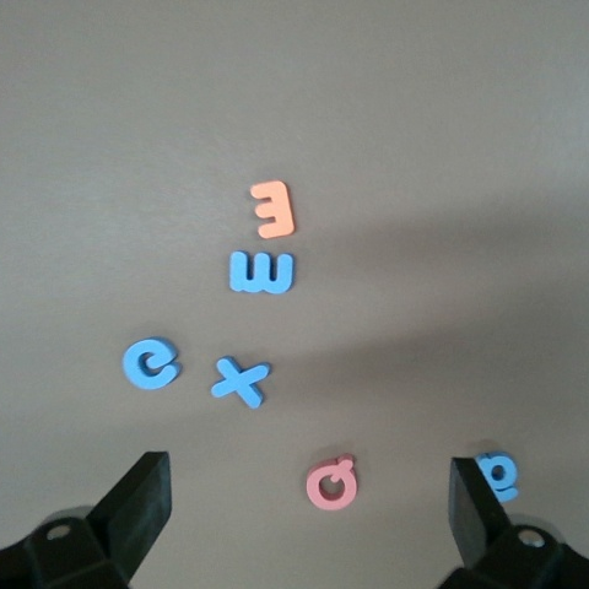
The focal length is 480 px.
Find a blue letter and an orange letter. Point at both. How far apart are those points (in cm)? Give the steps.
Blue letter: pixel (244, 281), depth ≈ 28.5 cm
Orange letter: pixel (277, 209), depth ≈ 27.9 cm
Offset across the image ≈ 4.7 cm
Depth offset = 28.5 - 27.9 = 0.6 cm
Straight-line distance = √(offset across the image² + depth offset²) = √(4.7² + 0.6²) = 4.7 cm
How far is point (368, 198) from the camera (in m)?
0.286
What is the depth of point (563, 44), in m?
0.275
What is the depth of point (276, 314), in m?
0.297
